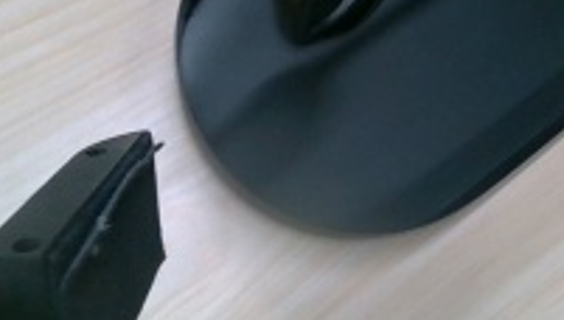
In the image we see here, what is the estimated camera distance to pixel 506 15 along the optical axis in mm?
291

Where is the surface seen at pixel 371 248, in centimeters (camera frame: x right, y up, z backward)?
(3.8, -3.7, -25.9)

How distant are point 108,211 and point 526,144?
9.42 inches

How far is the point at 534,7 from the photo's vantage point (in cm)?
29.4

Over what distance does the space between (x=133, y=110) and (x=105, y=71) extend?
0.021 metres

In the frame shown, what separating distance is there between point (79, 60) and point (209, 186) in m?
0.077

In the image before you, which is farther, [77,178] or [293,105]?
[293,105]

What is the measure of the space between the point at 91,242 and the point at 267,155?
18.6cm

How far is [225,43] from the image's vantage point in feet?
0.880

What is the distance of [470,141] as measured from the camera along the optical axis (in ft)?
0.902

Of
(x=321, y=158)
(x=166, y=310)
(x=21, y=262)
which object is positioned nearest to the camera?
(x=21, y=262)

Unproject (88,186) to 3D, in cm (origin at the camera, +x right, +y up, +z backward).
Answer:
(-2.5, -0.3, -8.2)

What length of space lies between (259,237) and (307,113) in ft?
0.188

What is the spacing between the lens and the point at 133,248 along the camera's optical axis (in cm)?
8.9

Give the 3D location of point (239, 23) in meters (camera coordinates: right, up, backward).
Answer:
(-0.018, 0.061, -0.271)

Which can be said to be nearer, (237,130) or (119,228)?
(119,228)

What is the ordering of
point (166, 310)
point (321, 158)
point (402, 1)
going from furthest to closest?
point (402, 1) → point (321, 158) → point (166, 310)

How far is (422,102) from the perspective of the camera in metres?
0.275

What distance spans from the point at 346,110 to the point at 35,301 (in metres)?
0.213

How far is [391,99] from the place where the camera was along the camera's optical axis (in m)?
0.274

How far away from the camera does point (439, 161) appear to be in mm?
271

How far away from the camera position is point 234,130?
0.261 m
